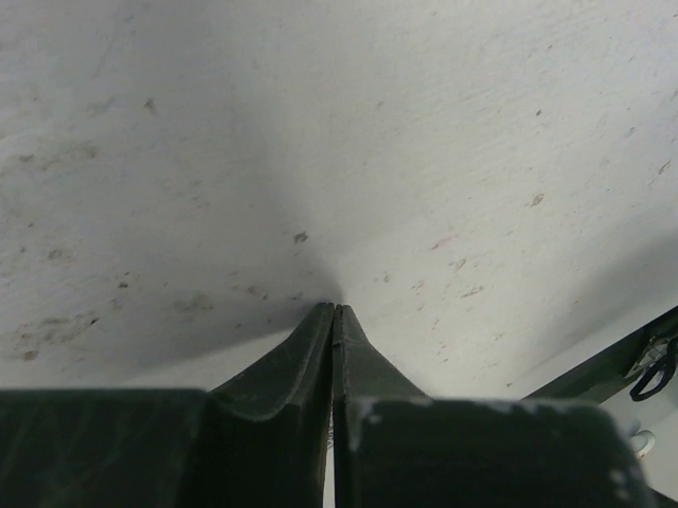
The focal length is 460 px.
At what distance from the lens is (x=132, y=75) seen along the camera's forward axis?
0.083 metres

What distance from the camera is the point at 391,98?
11.0 centimetres

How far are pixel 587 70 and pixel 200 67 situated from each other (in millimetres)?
113

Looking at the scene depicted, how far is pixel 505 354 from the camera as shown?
0.246 meters

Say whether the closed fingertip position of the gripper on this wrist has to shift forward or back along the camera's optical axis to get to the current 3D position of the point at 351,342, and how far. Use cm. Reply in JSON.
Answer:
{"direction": "back", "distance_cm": 4.3}

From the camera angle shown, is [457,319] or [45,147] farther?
[457,319]

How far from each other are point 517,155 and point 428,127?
0.041 m

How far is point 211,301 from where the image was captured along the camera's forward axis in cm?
12.5

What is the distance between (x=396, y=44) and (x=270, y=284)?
70mm

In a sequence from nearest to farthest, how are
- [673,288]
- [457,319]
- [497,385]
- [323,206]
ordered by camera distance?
[323,206] < [457,319] < [497,385] < [673,288]

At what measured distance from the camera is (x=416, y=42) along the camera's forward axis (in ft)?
0.341

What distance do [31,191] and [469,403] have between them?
0.089 meters

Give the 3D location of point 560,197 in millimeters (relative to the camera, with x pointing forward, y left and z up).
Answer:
(172, -85, 22)

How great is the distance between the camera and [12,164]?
83 mm

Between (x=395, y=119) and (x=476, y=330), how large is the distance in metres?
0.128

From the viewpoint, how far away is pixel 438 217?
14.7cm

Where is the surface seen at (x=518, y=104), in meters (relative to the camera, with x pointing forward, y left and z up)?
(0.131, -0.052, 0.043)

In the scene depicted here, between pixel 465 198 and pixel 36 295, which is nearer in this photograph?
pixel 36 295

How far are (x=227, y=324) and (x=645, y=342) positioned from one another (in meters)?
0.360

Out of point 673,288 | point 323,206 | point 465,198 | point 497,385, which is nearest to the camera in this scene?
point 323,206

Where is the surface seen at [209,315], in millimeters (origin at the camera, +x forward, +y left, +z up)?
(128, 36, -17)

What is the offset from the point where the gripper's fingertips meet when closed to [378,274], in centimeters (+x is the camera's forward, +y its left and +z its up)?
(0.2, -1.5, 1.2)

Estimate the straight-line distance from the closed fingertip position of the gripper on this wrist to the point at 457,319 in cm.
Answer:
7.1

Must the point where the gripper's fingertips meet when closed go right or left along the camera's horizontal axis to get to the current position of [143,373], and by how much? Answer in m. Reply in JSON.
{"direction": "left", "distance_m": 0.054}

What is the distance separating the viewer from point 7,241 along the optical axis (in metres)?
0.091

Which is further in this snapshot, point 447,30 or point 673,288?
point 673,288

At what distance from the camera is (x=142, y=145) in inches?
3.58
